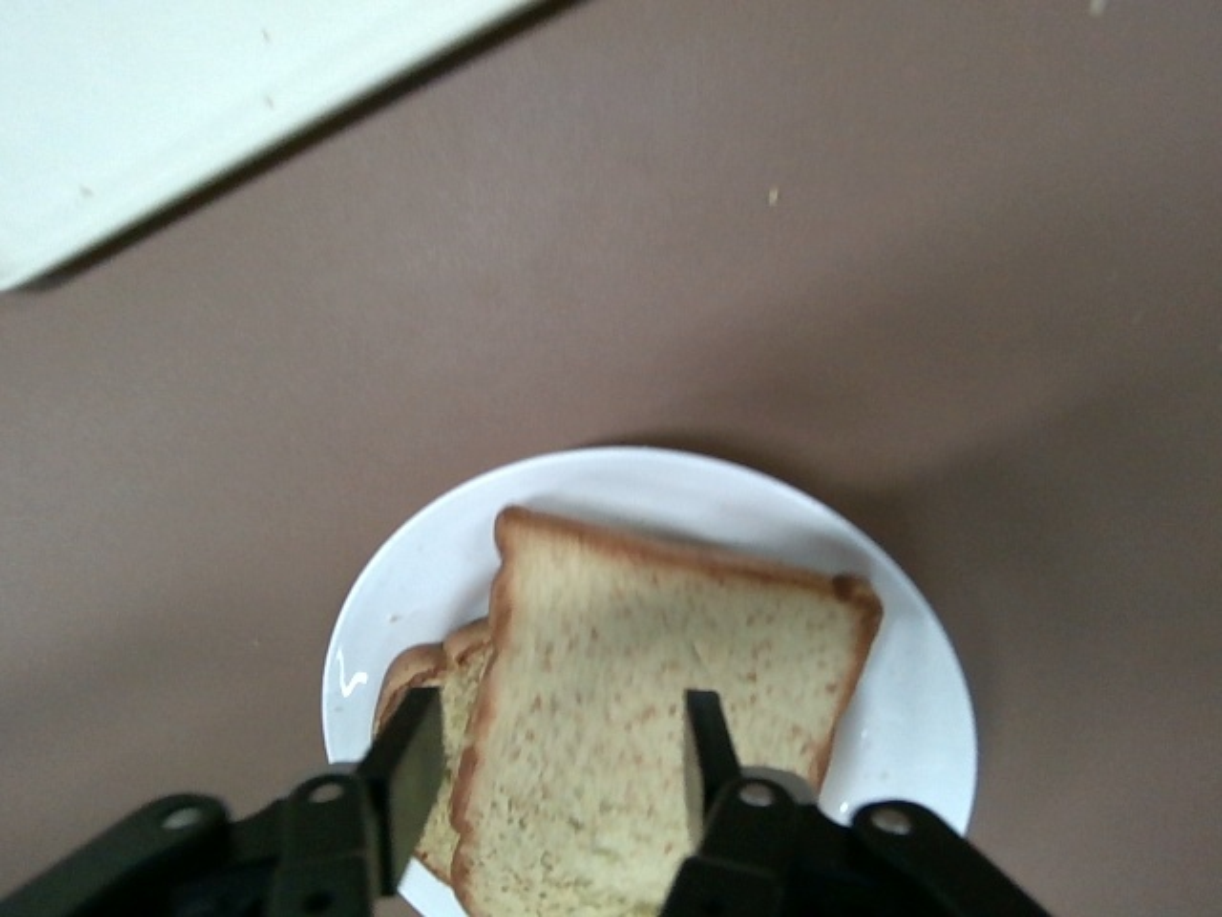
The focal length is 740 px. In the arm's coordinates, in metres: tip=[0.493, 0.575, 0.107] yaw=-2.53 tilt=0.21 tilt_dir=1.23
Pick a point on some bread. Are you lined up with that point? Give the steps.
Bread: pixel (613, 621)
Spot straight below the gripper: (611, 614)
Error right in the image ≈ 0.001 m
Error up in the image ≈ -0.002 m
Image right, in the arm's axes = (cos(yaw), sin(yaw)) = (cos(-2.53), sin(-2.53)) = (-0.819, -0.574)
Image up, in the arm's axes = (-sin(yaw), cos(yaw)) = (0.574, -0.819)
Move = error right * image right + error up * image up = 0.001 * (-0.819, -0.574) + (-0.002) * (0.574, -0.819) = (-0.002, 0.001) m
Goal = tip + move = (0.493, 0.575) + (-0.002, 0.001) = (0.491, 0.576) m
Distance to move = sqrt((-0.002)^2 + 0.001^2) = 0.002 m
Lined up (within 0.02 m)? 0.002 < 0.02, so yes
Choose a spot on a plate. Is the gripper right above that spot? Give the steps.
Plate: pixel (905, 736)
Spot straight below the gripper: (611, 614)
Error right in the image ≈ 0.093 m
Error up in the image ≈ -0.048 m
Image right, in the arm's axes = (cos(yaw), sin(yaw)) = (cos(-2.53), sin(-2.53)) = (-0.819, -0.574)
Image up, in the arm's axes = (-sin(yaw), cos(yaw)) = (0.574, -0.819)
Move = error right * image right + error up * image up = 0.093 * (-0.819, -0.574) + (-0.048) * (0.574, -0.819) = (-0.104, -0.014) m
Goal = tip + move = (0.493, 0.575) + (-0.104, -0.014) = (0.389, 0.561) m
Distance to move = sqrt((-0.104)^2 + (-0.014)^2) = 0.105 m
Lined up (within 0.02 m)? 0.105 >= 0.02, so no
